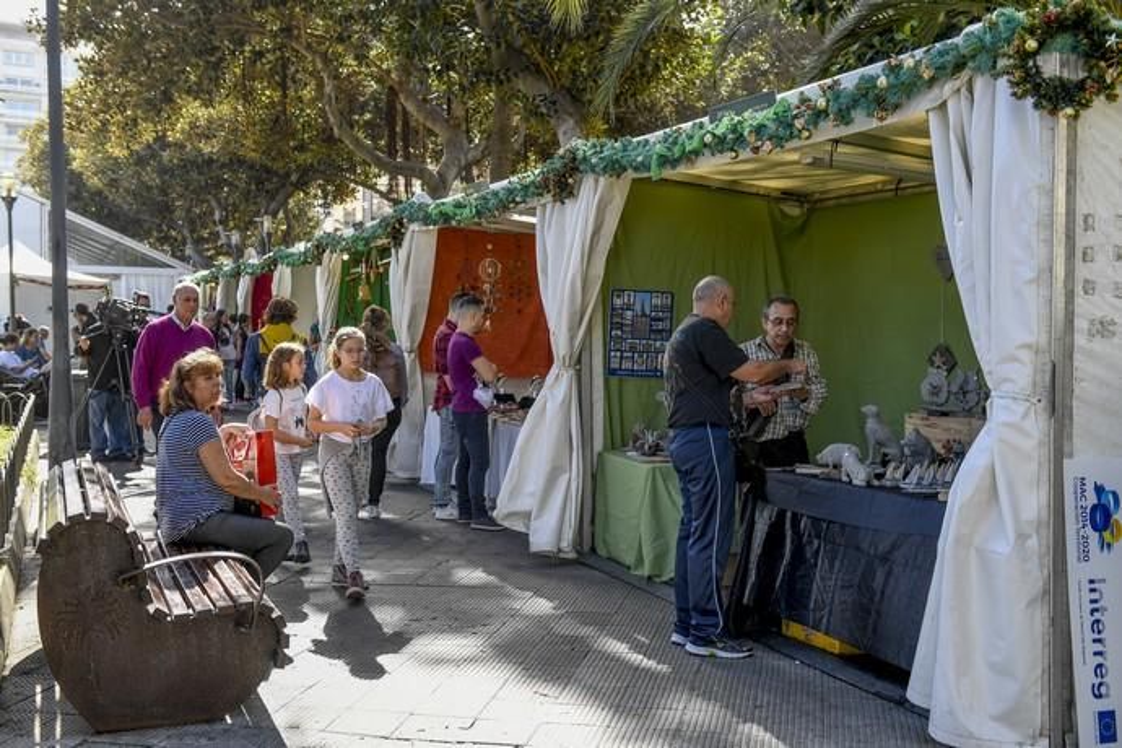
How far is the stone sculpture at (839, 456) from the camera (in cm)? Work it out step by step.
Opposite edges: (817, 463), (855, 445)
True size: about 20.8 cm
Apparent size = sqrt((855 - 817)^2 + (463 - 445)^2) = 42 px
Focal length: about 1120 px
Depth = focal length * true size / apparent size = 1120 * 20.8 / 42 = 554.7 cm
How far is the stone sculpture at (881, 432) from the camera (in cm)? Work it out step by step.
Opposite edges: (871, 404), (879, 462)
True size: about 31.0 cm
Apparent size = sqrt((879 - 871)^2 + (462 - 404)^2) = 59 px
Depth = focal length * true size / apparent size = 1120 * 31.0 / 59 = 588.5 cm
